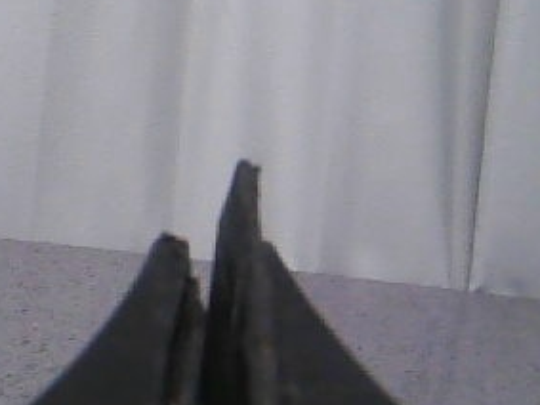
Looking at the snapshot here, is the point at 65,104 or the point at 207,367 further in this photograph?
the point at 65,104

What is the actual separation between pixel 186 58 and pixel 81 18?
0.096 meters

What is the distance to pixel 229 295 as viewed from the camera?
116 millimetres

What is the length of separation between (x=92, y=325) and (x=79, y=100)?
226 mm

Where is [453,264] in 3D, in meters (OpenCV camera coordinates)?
(0.158, 0.052, 0.833)

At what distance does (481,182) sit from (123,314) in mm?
735

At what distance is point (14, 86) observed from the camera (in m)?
0.786

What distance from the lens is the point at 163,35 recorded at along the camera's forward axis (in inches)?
30.89

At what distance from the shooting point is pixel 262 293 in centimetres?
10.3

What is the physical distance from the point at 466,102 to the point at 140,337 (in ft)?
2.414

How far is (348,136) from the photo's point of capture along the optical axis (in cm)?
80.4

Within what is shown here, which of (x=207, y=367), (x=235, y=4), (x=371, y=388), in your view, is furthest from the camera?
(x=235, y=4)

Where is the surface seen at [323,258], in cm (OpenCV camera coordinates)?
(4.6, 4.8, 83.0)

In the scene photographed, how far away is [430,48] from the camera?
78.9cm

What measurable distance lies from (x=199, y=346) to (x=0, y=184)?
72.6cm

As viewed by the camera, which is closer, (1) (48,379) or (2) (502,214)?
(1) (48,379)

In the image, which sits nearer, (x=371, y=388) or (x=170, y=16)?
(x=371, y=388)

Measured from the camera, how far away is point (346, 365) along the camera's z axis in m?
0.091

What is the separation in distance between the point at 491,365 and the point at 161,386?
616mm

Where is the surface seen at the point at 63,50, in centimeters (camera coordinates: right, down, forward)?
(-17.6, -12.9, 78.2)

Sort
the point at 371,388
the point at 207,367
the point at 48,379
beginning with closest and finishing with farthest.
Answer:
1. the point at 371,388
2. the point at 207,367
3. the point at 48,379

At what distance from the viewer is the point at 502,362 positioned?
0.682 metres

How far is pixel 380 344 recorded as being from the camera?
2.250 feet
